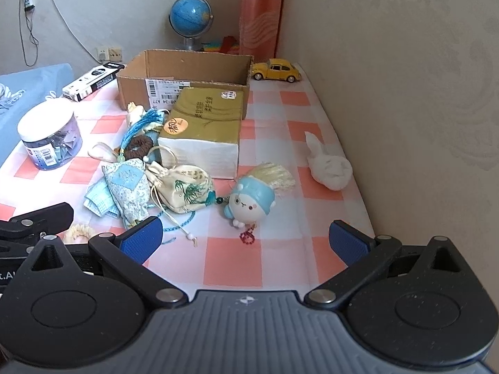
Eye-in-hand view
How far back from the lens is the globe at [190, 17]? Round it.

about 1.04 metres

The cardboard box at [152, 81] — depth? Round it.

about 0.38 metres

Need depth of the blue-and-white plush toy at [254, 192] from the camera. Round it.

about 0.26 metres

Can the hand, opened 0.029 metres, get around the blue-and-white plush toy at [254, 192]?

no

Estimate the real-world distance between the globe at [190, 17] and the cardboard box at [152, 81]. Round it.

about 0.86 metres

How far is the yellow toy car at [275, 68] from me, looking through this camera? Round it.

about 0.55 metres

